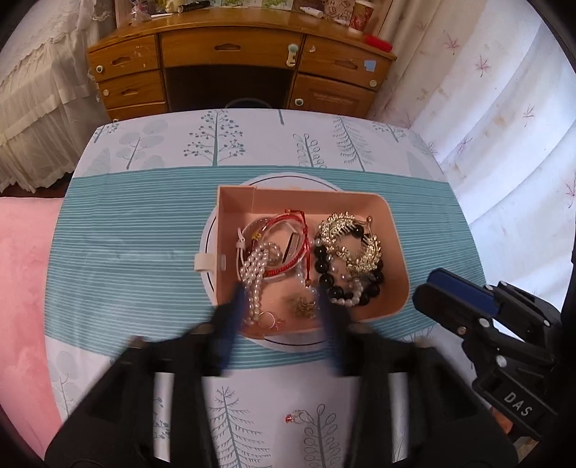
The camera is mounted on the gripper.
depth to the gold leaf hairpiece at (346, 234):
25 cm.
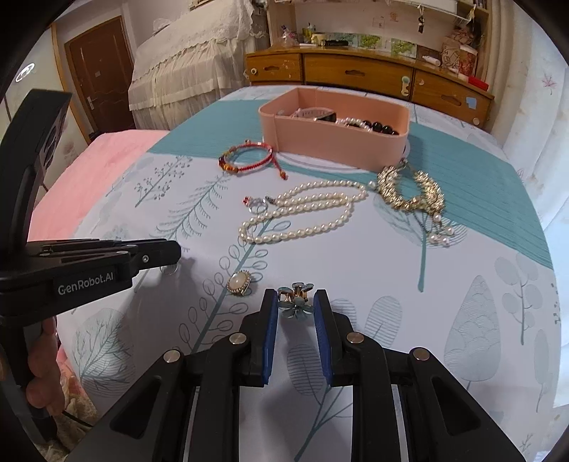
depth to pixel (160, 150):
31 cm.
